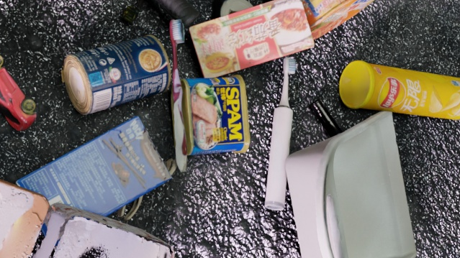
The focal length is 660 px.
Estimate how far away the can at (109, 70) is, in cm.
79.7
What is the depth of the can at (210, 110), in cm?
84.5
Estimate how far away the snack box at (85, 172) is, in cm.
75.6
